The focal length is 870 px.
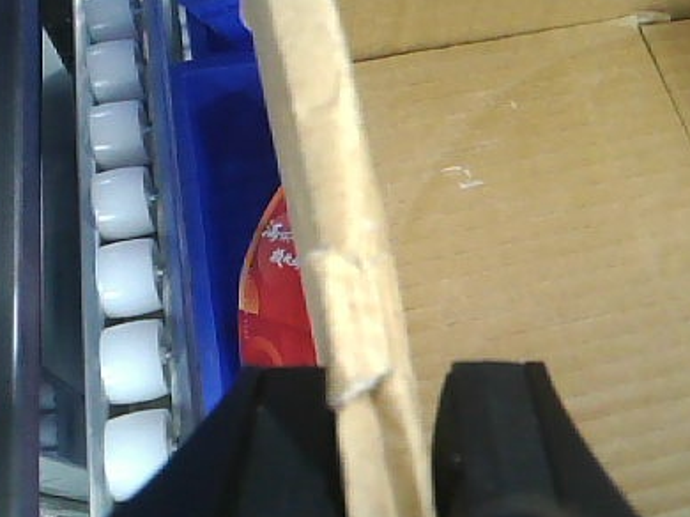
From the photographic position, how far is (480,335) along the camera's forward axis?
0.309 metres

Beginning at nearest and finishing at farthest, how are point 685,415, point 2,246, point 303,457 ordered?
point 303,457
point 685,415
point 2,246

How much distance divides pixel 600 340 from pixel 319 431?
0.225m

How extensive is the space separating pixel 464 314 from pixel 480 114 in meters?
0.078

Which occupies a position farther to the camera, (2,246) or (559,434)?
(2,246)

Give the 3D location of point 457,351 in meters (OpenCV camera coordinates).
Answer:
(0.039, 0.032, 0.309)

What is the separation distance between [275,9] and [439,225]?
219 millimetres

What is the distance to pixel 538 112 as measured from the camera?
331 millimetres

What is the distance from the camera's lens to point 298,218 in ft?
0.345

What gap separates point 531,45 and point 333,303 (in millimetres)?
268

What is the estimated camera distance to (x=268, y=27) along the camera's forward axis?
0.109m

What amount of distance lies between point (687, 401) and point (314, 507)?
0.798ft

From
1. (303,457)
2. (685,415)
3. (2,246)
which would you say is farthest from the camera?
(2,246)

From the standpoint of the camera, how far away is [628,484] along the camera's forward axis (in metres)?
0.295

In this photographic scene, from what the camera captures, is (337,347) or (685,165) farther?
(685,165)

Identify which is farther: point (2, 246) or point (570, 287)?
point (2, 246)

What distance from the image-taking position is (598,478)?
9.1 centimetres

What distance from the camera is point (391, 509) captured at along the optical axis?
90 mm

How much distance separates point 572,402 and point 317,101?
0.744ft

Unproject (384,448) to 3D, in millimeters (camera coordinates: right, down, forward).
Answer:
(4, 20, 93)

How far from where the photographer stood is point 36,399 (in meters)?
0.392

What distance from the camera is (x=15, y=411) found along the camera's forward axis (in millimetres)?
377

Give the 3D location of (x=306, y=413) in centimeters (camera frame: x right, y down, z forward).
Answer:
(-0.4, 1.7, 10.2)
